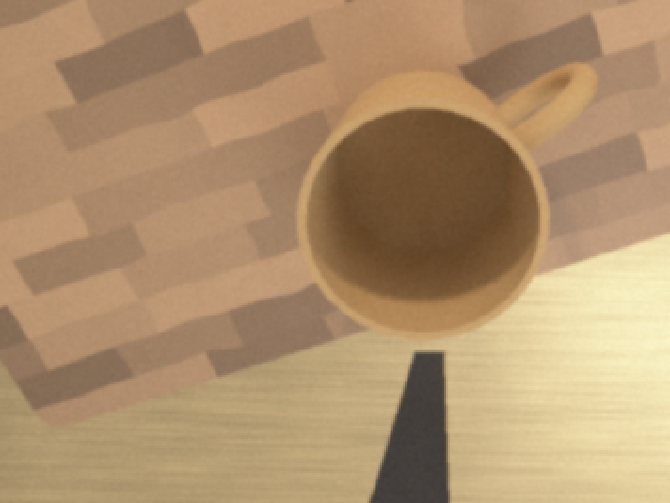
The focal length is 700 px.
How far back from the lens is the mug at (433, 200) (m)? 0.323 m.
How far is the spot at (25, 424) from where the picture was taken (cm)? 39.7 cm.
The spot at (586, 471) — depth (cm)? 37.0 cm.
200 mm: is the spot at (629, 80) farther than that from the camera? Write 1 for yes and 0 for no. 1
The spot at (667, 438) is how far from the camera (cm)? 35.7 cm.
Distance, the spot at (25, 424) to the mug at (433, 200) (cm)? 25.1 cm.
